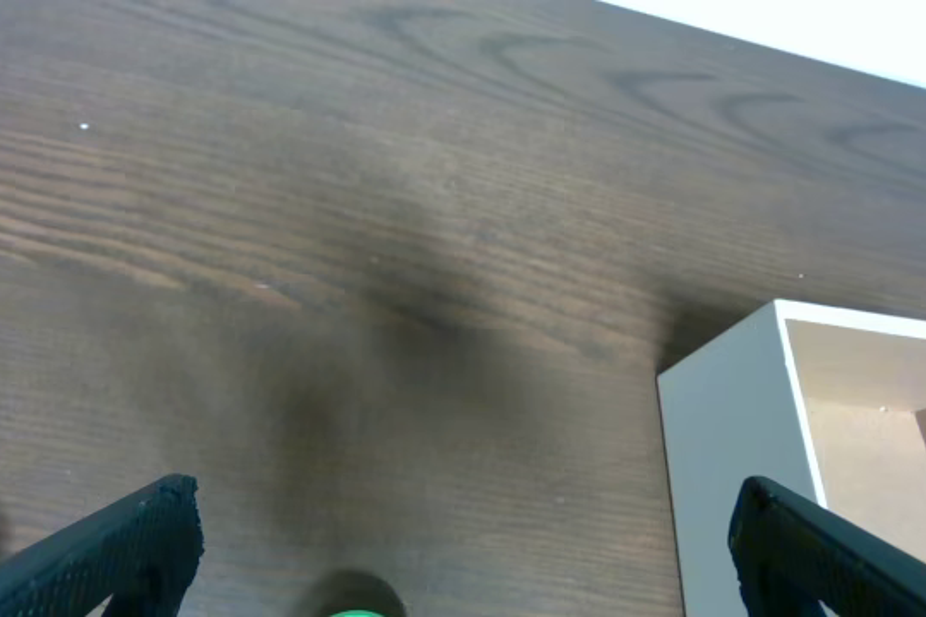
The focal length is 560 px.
Question: whats the distance gripper tips -> the box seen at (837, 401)
In inches, please. Tell me briefly.
Answer: About 13.6 in from the box.

